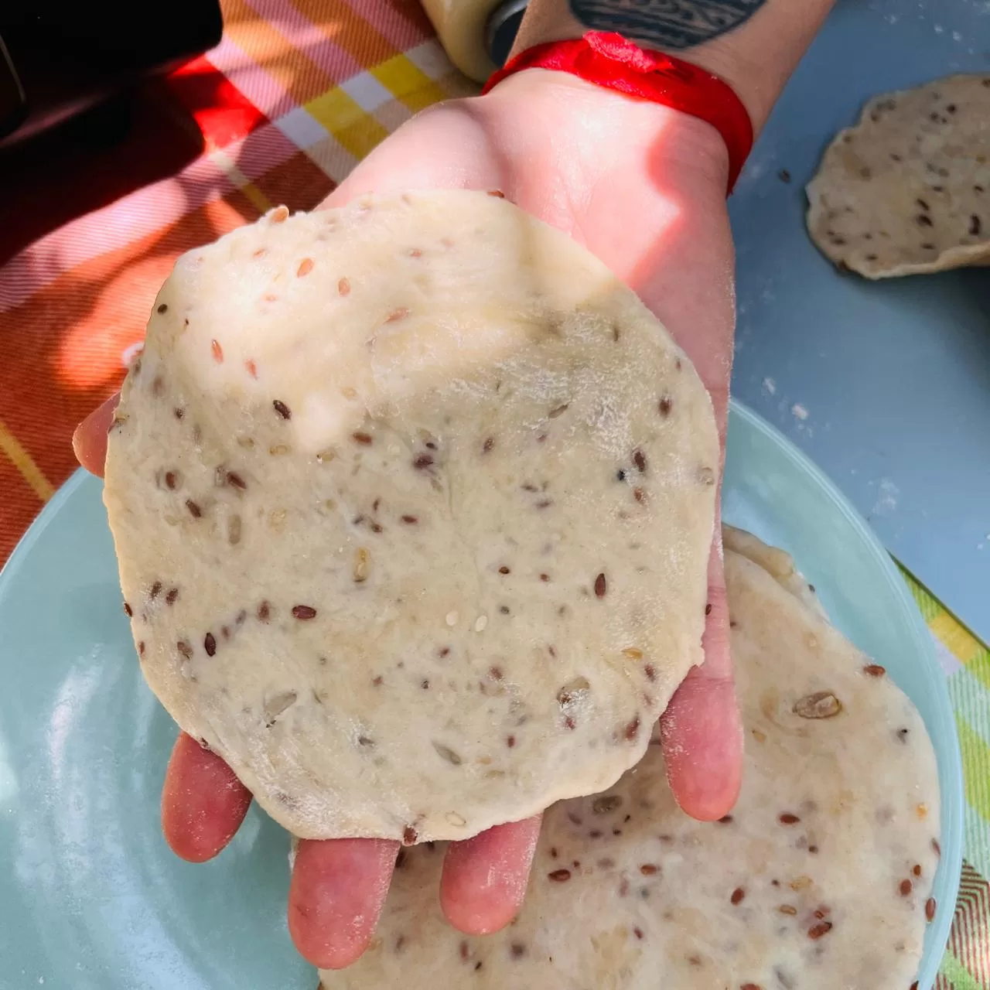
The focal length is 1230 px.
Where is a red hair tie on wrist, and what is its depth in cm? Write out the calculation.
Location: (646, 82)
Endpoints: (536, 45), (752, 124)
Apparent size = √((752 − 536)² + (124 − 45)²) = 230 px
Actual size ≈ 5.2 cm
Depth = focal length × actual size ÷ apparent size = 1230 × 5.2 ÷ 230 = 27.8 cm
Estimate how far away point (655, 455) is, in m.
0.21
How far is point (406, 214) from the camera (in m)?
0.21
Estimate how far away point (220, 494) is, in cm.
21.1
